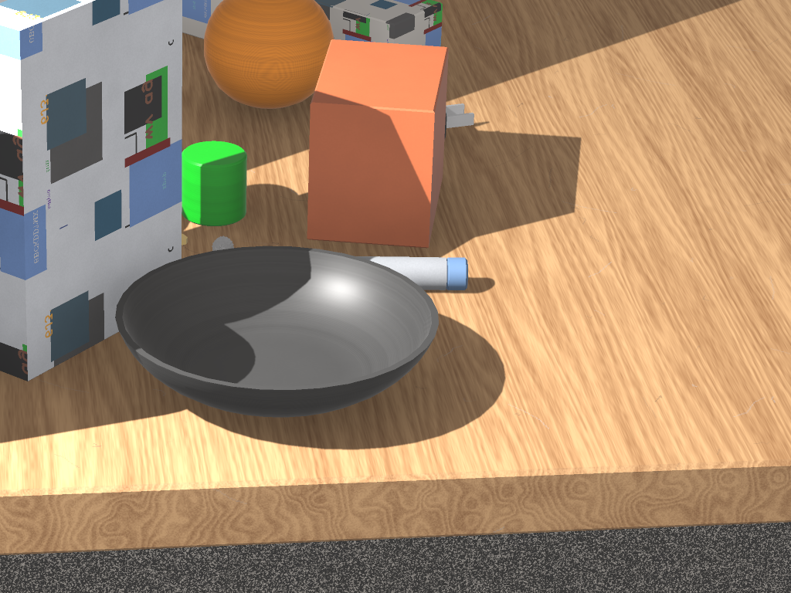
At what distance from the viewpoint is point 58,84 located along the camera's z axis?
1171 millimetres

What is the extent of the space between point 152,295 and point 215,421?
7.8cm

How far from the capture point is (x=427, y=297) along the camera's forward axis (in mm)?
1226

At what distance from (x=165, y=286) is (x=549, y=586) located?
1.097 meters

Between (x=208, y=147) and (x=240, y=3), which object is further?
(x=240, y=3)

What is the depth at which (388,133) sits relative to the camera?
132.1cm

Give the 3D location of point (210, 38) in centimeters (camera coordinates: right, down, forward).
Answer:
(-9.5, -13.2, 147.1)

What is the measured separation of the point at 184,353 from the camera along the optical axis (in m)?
1.226

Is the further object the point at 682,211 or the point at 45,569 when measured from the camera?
the point at 45,569

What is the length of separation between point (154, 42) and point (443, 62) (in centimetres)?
19.7

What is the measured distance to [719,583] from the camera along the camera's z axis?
2.312m

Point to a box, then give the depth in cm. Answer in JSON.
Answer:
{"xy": [377, 144], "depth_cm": 132.4}

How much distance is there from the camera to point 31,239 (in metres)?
1.185

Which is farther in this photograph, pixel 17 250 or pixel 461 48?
pixel 461 48

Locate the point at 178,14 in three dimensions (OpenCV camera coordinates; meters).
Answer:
(-0.093, -0.121, 1.226)

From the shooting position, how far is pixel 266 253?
4.150 ft

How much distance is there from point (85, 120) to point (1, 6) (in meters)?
0.062

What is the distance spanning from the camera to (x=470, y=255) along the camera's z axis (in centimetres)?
133.9
